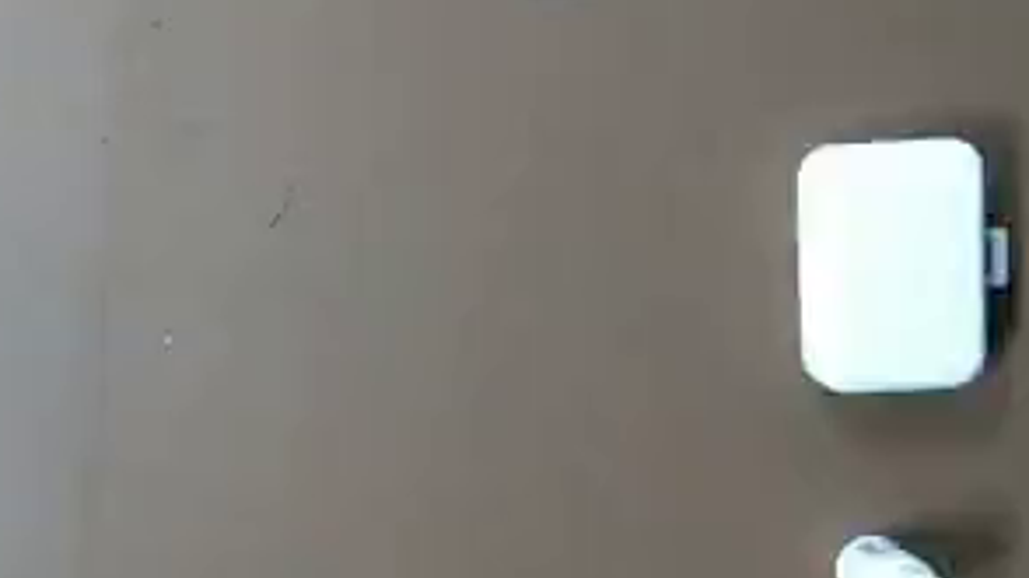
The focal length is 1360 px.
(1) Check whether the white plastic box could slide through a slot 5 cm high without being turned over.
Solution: Yep
